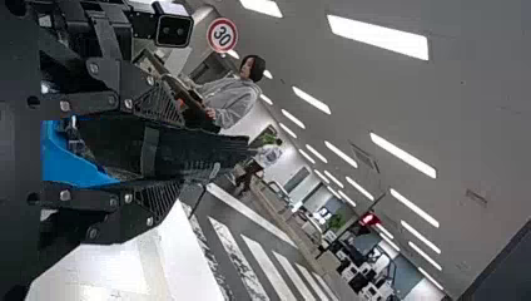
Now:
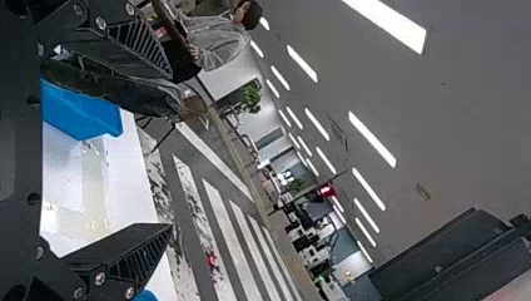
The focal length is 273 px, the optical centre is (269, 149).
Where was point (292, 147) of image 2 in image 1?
[321, 183]
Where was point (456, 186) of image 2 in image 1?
[512, 182]
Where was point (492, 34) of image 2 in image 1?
[496, 22]
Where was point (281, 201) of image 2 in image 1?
[325, 241]
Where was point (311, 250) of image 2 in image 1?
[370, 288]
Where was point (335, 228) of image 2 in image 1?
[389, 259]
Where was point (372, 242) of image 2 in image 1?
[436, 266]
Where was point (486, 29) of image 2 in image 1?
[488, 19]
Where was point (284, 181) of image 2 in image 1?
[322, 219]
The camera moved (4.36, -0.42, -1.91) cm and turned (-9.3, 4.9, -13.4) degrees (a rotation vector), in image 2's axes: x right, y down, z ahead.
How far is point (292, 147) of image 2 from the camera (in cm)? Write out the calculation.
In image 1: (321, 183)
Lens distortion: small
Without the rotation = (321, 183) rotated by (9.3, -4.9, 13.4) degrees = (293, 147)
Parallax in x = 293 - 292 = 1 px, too small to triangulate
Depth ~ 728.6 cm
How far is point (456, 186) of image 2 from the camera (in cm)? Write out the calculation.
In image 1: (512, 182)
Lens distortion: small
Without the rotation = (512, 182) rotated by (9.3, -4.9, 13.4) degrees = (461, 185)
Parallax in x = 461 - 456 = 5 px, too small to triangulate
Depth ~ 313.3 cm
